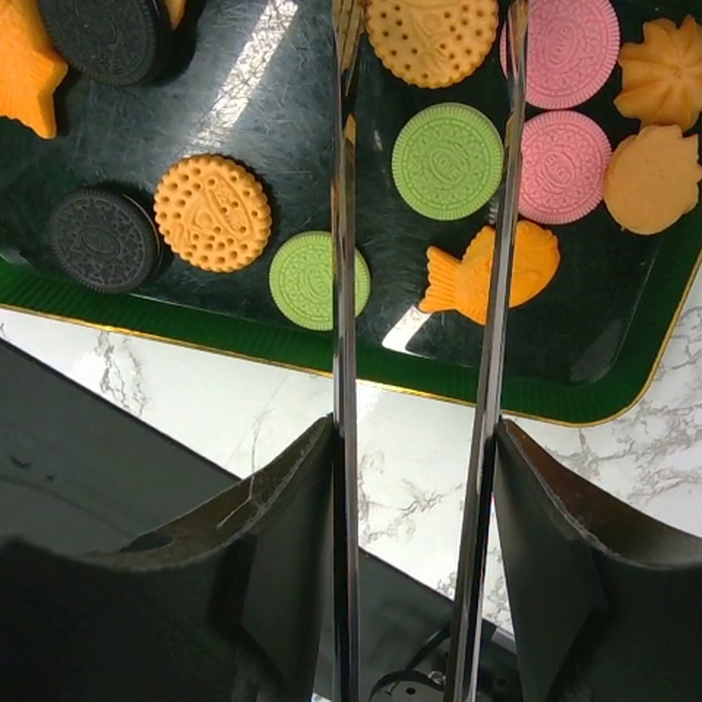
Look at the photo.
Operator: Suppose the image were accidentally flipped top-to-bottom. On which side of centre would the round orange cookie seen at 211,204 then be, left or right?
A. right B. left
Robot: B
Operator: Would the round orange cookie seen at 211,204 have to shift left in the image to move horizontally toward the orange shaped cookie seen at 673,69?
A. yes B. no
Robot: B
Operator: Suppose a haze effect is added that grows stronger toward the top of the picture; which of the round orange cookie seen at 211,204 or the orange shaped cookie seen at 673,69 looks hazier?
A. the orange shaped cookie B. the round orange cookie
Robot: A
